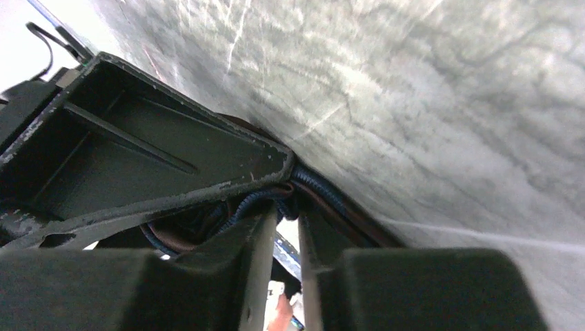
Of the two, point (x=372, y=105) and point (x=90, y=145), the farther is point (x=90, y=145).
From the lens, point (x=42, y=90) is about 11.2 centimetres away.
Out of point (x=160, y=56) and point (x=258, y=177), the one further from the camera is point (x=160, y=56).
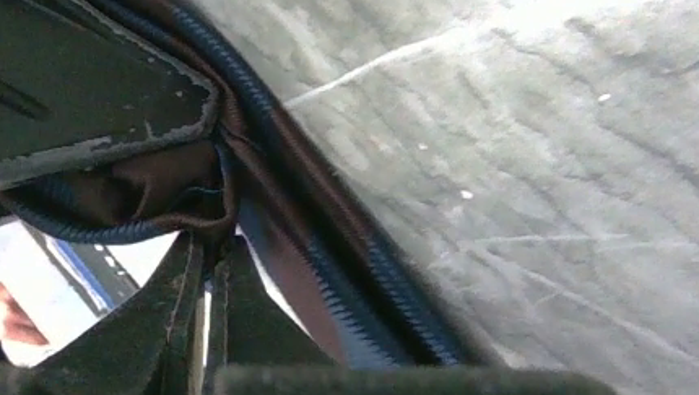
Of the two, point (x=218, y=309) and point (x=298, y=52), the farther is point (x=298, y=52).
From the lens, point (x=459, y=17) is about 9.6 centimetres away.
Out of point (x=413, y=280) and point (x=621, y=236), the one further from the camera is point (x=413, y=280).
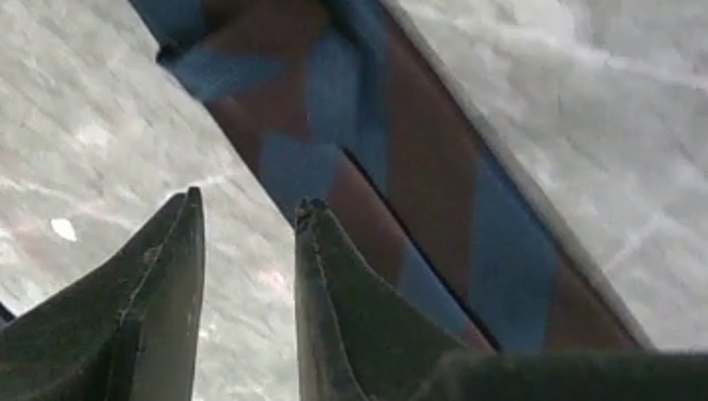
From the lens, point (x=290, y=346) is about 26.2 centimetres away.
